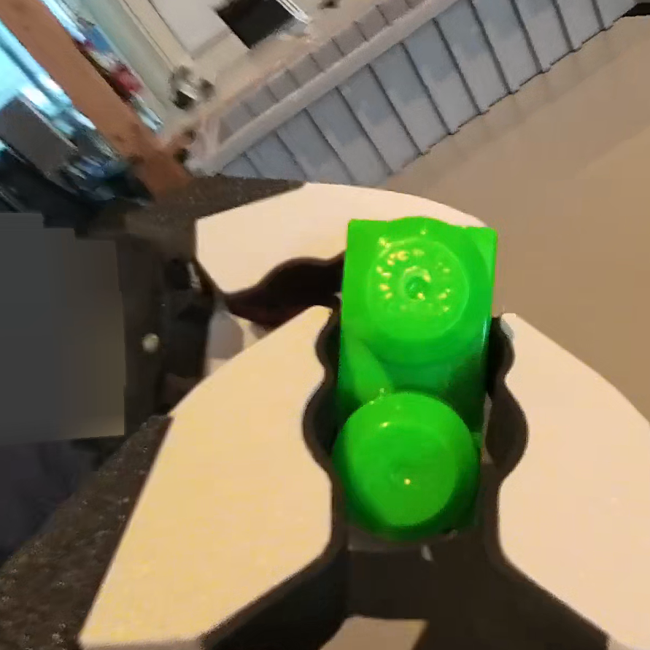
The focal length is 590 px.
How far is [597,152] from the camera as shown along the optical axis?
1.149ft

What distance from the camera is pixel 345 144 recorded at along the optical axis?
52.2cm

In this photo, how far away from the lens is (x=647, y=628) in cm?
5.9

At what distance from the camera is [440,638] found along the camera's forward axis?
0.602ft

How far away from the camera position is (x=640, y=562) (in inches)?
2.60

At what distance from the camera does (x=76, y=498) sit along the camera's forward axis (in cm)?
8.5

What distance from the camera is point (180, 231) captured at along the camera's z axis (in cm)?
20.1

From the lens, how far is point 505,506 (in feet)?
0.248

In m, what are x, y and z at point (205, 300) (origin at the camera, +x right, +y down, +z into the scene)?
(-0.036, -0.007, 0.201)

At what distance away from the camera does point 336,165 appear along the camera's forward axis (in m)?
0.529
